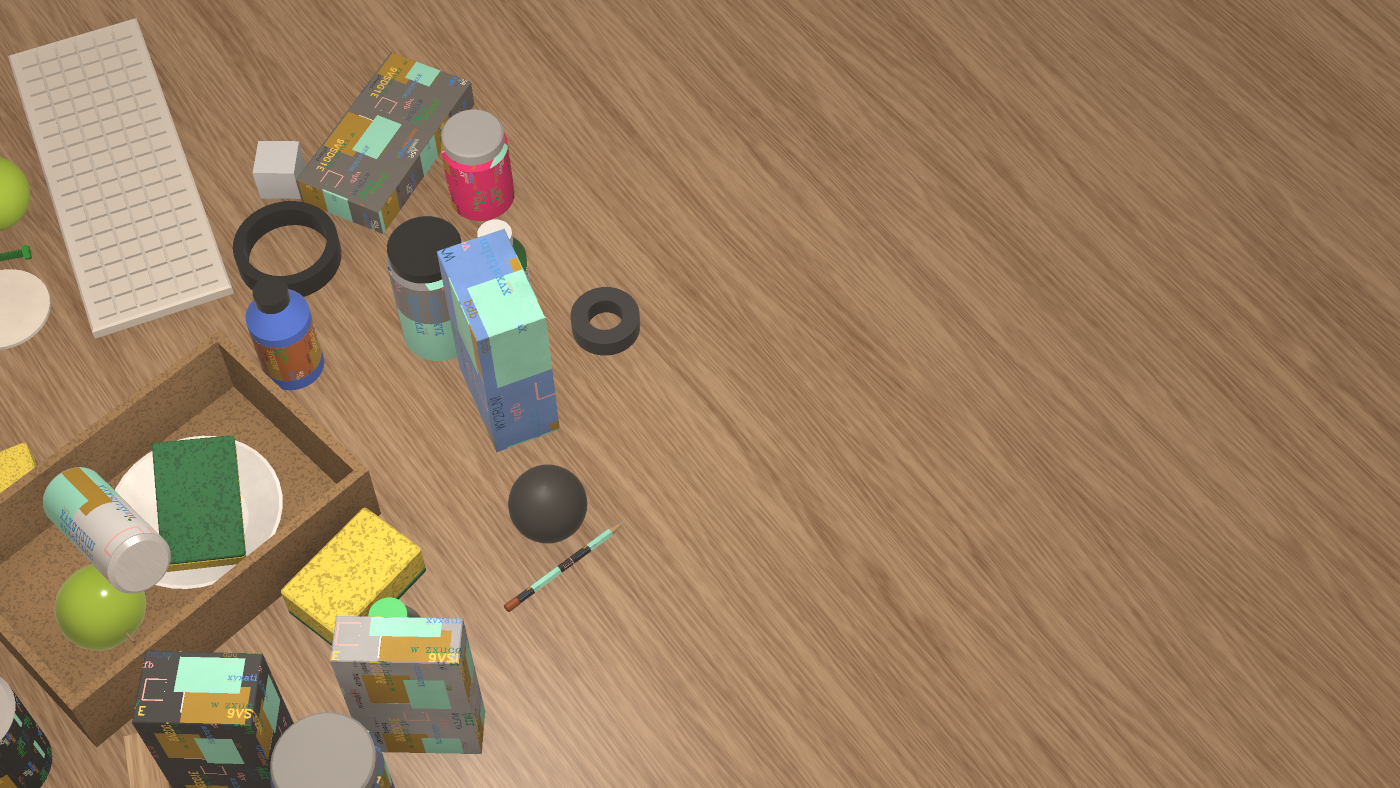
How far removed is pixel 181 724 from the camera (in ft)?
4.786

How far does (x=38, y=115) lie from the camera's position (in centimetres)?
194.9

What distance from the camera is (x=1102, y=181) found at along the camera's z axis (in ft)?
6.298

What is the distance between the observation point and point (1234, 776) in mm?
1601

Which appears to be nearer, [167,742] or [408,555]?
[167,742]

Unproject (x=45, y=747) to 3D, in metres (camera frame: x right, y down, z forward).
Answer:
(-0.518, 0.280, 1.593)

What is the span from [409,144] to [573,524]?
17.51 inches

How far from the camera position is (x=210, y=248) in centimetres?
186.6

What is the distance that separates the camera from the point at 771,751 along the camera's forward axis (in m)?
1.614

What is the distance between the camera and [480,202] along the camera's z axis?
1868mm

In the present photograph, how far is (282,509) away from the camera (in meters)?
1.731

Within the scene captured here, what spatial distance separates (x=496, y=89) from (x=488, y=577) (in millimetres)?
538

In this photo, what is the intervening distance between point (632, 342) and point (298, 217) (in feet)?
1.125

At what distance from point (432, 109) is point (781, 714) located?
68.8cm

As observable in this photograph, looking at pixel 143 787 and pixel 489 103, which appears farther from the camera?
pixel 489 103

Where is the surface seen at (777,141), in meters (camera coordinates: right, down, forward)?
(0.075, -0.244, 1.948)

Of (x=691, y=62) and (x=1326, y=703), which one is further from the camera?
(x=691, y=62)
